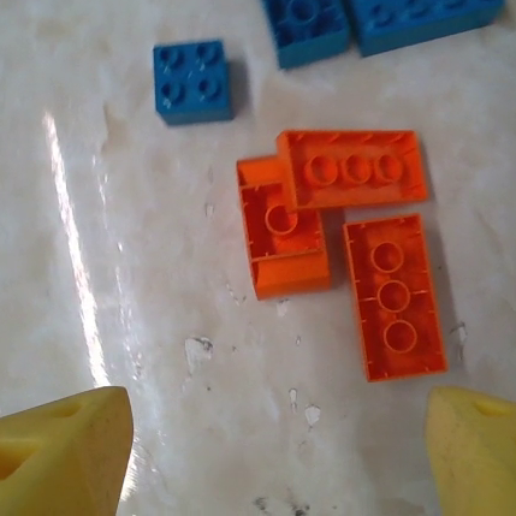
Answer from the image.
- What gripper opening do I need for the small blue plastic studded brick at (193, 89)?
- The small blue plastic studded brick at (193, 89) has a width of 0.032 meters.
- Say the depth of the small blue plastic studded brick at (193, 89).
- From the viewpoint of this photo, the small blue plastic studded brick at (193, 89) is 0.206 meters away.
